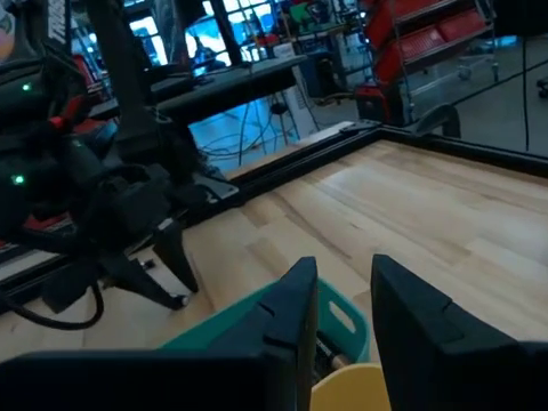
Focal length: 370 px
Distance from camera to pixel column 480, row 164: does it exceed 70 centimetres?
Answer: no
Compare the depth of pixel column 528, row 152 and pixel column 399, row 104; which is closer to the camera? Tell me briefly.
Answer: Pretty sure it's pixel column 528, row 152.
What distance separates pixel column 421, row 128 from the camera? Tell me briefly.
Answer: Approximately 57.4 centimetres.
pixel column 18, row 161 vs pixel column 520, row 103, which is further away
Tell me briefly.
Answer: Pixel column 520, row 103 is further away.
What distance is pixel column 174, row 331 from the camera at? Tell me briefly.
Answer: Maybe 37.3 centimetres.
Please give distance of pixel column 480, row 164 from pixel column 528, row 152. Tell me briefly.
Answer: ~6.1 centimetres
